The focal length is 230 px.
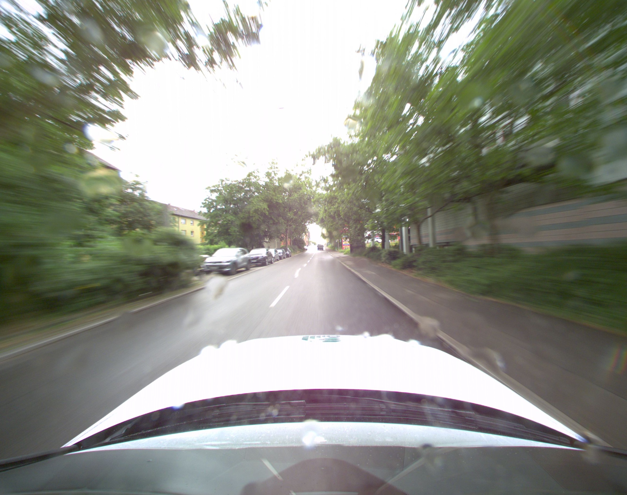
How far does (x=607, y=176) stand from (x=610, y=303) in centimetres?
786

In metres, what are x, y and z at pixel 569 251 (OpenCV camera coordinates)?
(5.18, 0.10, 4.84)

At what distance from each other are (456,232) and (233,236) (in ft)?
96.6

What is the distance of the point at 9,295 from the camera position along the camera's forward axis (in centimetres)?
389

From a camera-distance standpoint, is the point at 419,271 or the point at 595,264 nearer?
the point at 595,264

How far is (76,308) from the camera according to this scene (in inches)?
203

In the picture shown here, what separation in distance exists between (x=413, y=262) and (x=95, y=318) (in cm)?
1178

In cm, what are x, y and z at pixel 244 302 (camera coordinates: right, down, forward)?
(-210, 160, 675)

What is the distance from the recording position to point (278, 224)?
3884cm

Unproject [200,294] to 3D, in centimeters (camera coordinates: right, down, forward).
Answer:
(-409, 164, 815)

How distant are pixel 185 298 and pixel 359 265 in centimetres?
1228

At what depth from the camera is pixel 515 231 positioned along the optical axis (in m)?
12.3

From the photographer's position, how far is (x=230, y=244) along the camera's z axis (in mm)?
36594

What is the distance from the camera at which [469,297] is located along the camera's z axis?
5962 mm

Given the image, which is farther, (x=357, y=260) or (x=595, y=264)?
(x=357, y=260)

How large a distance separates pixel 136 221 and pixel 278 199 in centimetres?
1846

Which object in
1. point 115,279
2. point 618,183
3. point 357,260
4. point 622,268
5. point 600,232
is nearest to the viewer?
point 622,268

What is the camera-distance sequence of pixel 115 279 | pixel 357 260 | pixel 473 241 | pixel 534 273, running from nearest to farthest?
pixel 534 273 → pixel 115 279 → pixel 473 241 → pixel 357 260

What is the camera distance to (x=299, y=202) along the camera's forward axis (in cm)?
4227

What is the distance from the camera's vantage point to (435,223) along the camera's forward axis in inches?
1043

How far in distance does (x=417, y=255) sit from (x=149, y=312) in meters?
10.9

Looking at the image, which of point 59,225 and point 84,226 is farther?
point 84,226

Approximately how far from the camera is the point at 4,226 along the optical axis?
347 cm
